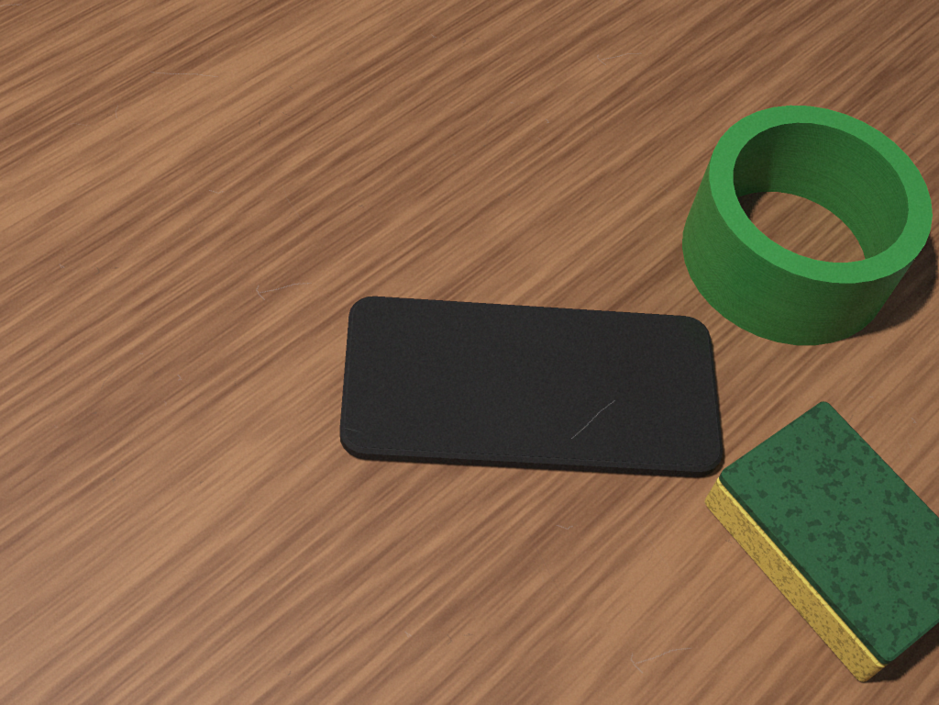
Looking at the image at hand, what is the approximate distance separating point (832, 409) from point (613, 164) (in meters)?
0.17

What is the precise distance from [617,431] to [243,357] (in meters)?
0.16

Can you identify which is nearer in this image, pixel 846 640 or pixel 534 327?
pixel 846 640

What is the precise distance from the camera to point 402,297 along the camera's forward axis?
0.52 metres

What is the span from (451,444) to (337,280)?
0.10 m

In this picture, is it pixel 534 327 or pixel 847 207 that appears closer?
pixel 534 327

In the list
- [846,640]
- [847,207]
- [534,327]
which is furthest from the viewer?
[847,207]

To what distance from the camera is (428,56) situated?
0.60 meters

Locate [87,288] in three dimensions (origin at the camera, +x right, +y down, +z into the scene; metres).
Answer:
(-0.162, -0.027, 0.514)

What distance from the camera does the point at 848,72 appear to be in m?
0.62

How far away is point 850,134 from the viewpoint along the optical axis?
1.757ft

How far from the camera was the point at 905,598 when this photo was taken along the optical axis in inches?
17.43

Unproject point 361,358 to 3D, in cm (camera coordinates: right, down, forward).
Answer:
(-4.4, 0.2, 49.9)

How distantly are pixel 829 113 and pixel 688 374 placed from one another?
0.14 m

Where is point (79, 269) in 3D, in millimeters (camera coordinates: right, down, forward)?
(-167, -36, 518)

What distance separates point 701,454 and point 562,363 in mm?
68

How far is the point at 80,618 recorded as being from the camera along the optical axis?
17.32 inches

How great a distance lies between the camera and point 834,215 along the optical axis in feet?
1.88

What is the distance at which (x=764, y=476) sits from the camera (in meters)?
0.46

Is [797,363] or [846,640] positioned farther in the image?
[797,363]

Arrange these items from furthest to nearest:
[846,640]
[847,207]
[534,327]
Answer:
[847,207]
[534,327]
[846,640]

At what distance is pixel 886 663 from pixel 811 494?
0.218ft

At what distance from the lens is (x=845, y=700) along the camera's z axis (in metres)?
0.45
